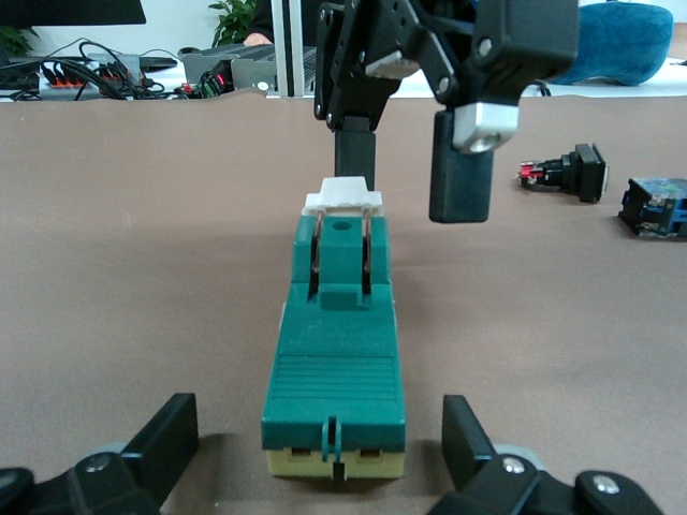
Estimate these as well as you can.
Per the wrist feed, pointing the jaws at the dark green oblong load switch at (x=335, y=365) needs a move up.
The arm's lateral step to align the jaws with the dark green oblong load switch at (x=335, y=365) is 0.7cm to the right.
